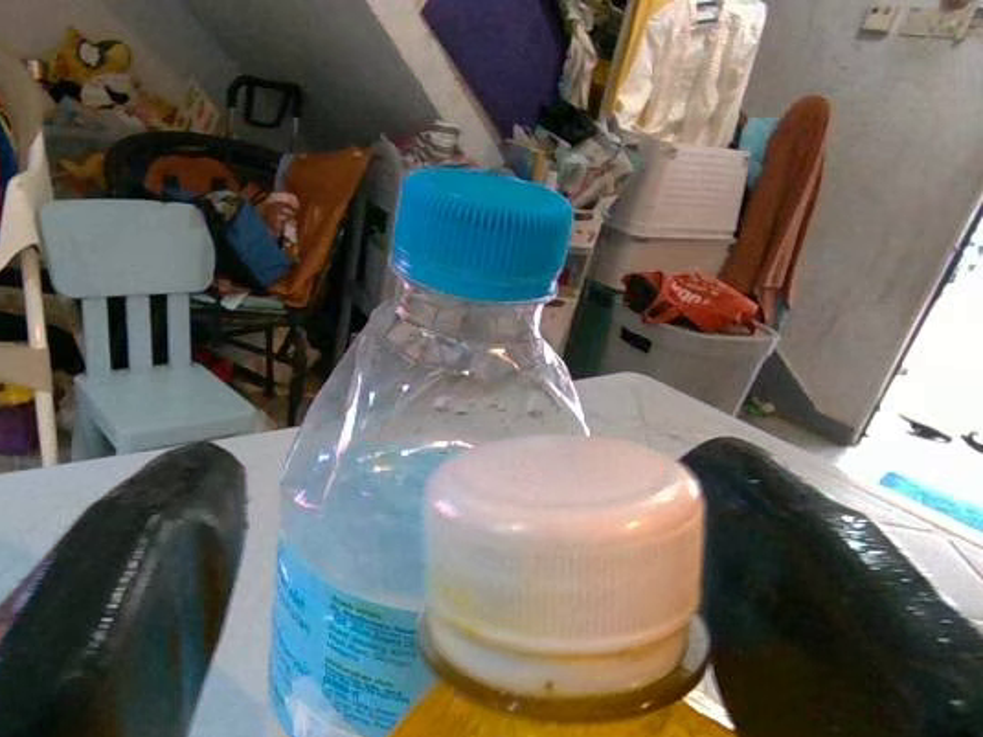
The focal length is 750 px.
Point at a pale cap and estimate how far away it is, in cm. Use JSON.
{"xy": [563, 541], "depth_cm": 6.9}
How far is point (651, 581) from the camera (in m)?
0.07
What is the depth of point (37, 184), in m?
1.30
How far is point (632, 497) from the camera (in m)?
0.07
